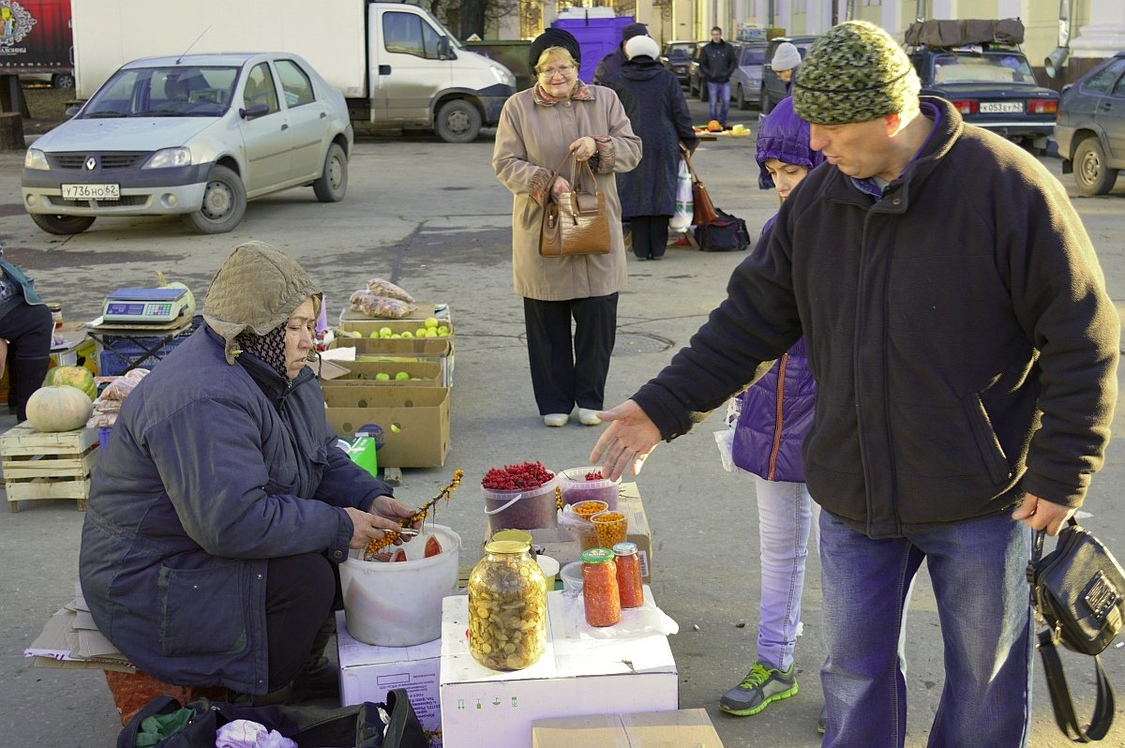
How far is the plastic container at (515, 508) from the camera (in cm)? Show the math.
Edge pixels: (484, 513), (556, 502)
Physical size ≈ 24.0 cm
Apparent size = √((556 - 484)² + (513 - 502)²) = 73 px
Focal length ≈ 1260 px
Depth = focal length × physical size / apparent size = 1260 × 24.0 / 73 = 414.2 cm
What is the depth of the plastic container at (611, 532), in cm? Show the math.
Edge pixels: (591, 521), (627, 521)
Physical size ≈ 11.0 cm
Apparent size = 627 - 591 = 36 px
Depth = focal length × physical size / apparent size = 1260 × 11.0 / 36 = 385.0 cm
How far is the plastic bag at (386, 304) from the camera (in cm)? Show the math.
Edge pixels: (350, 296), (413, 312)
Physical size ≈ 35.7 cm
Apparent size = √((413 - 350)² + (312 - 296)²) = 65 px
Depth = focal length × physical size / apparent size = 1260 × 35.7 / 65 = 692.0 cm
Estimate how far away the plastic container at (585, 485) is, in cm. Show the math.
Edge pixels: (559, 486), (618, 486)
Physical size ≈ 19.7 cm
Apparent size = 618 - 559 = 59 px
Depth = focal length × physical size / apparent size = 1260 × 19.7 / 59 = 420.7 cm
